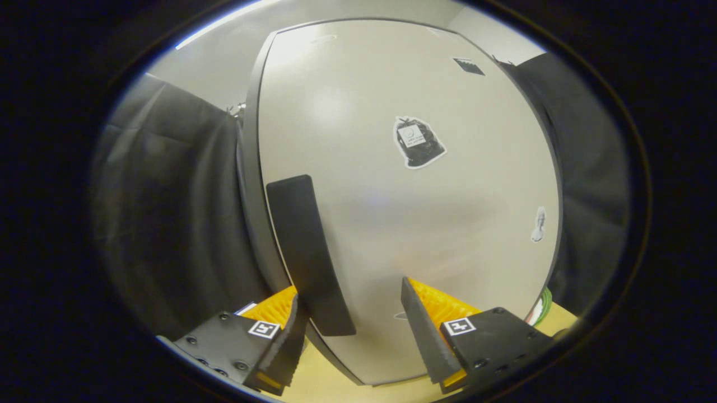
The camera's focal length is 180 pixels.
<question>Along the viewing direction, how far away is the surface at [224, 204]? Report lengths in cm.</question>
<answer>Around 64 centimetres</answer>
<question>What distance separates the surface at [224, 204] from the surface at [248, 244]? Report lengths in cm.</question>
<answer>Around 23 centimetres</answer>
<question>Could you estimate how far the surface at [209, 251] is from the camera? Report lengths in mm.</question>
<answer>Around 513 millimetres</answer>
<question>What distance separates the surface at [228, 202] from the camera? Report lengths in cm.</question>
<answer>Around 67 centimetres</answer>
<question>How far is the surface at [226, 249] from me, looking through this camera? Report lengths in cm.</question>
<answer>Around 59 centimetres</answer>
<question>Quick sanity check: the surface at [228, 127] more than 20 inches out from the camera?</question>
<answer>Yes</answer>
